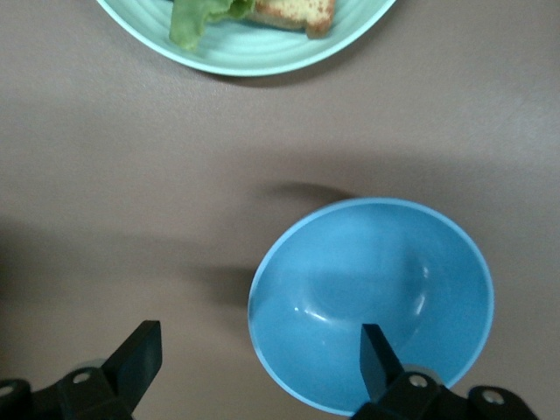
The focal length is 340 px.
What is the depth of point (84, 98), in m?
0.21
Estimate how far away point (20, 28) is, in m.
0.20
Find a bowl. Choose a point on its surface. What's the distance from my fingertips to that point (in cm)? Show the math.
Where the fingertips would meet: at (261, 342), depth ~ 16.4 cm
Bowl: at (372, 297), depth ~ 24.0 cm
Forward = object depth - fingertip depth = 24.0 - 16.4 = 7.6 cm
Right of the fingertips ~ 7.4 cm
Down from the fingertips ~ -0.3 cm
Distance = sqrt(forward**2 + right**2 + down**2) = sqrt(7.6**2 + 7.4**2 + (-0.3)**2) = 10.6 cm
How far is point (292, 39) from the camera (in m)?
0.20
